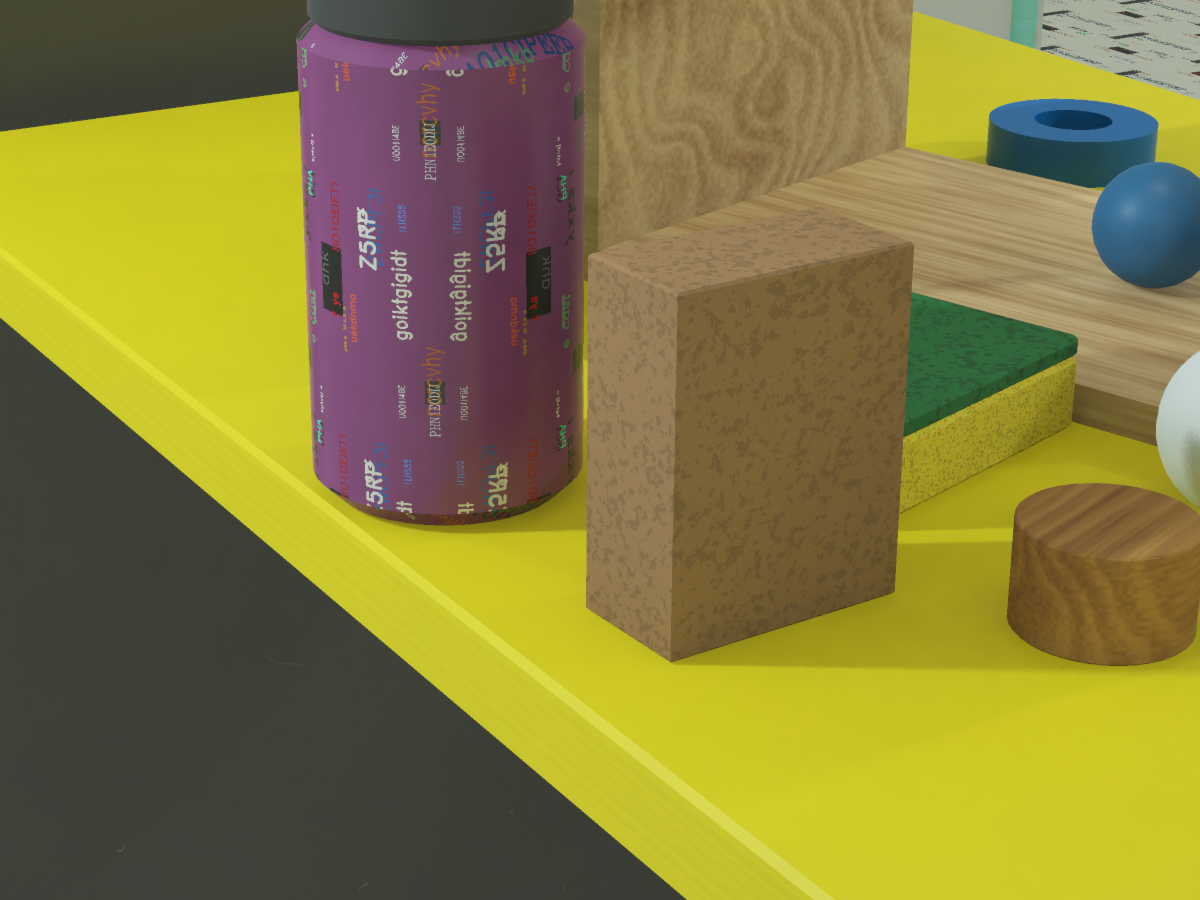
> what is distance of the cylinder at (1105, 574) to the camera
63.4 cm
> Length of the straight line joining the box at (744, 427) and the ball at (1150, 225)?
27.5 cm
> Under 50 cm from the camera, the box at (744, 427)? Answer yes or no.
no
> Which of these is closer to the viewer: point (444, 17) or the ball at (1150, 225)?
point (444, 17)
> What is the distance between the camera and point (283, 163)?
106.0 cm
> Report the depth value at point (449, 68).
66.6 cm
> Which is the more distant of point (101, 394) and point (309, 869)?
point (309, 869)
